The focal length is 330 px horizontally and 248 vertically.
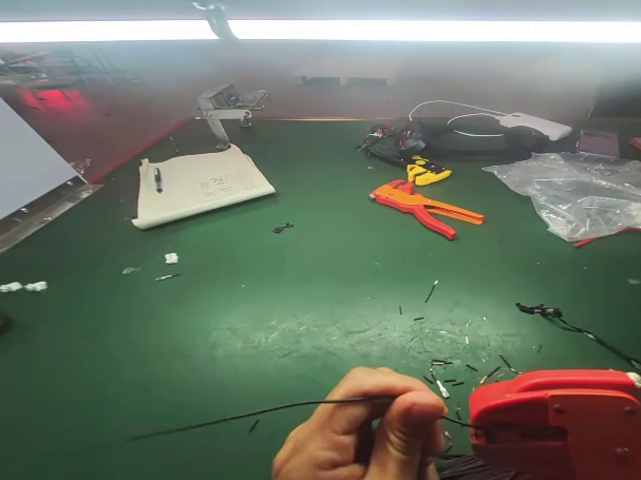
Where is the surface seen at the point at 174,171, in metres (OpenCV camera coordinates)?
(-0.257, -0.173, 0.683)

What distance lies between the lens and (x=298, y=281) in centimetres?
41.7

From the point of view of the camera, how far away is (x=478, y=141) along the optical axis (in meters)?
0.593

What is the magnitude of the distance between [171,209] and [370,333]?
37.8 centimetres

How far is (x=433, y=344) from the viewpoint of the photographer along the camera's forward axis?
31.8 centimetres

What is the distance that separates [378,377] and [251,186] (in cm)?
49.0

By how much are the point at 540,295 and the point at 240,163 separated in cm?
57.2

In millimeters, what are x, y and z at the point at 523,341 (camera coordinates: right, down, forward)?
(192, 131, 299)

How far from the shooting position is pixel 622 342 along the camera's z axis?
10.73 inches

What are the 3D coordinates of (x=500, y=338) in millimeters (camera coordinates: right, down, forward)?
(172, 127, 306)

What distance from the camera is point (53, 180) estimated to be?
62.3cm

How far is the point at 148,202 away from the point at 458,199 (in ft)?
1.549

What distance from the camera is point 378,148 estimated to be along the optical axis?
0.662m

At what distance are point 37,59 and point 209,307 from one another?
21.009 ft

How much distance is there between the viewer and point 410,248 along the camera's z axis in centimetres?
42.2

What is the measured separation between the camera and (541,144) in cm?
53.4

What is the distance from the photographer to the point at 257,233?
498mm
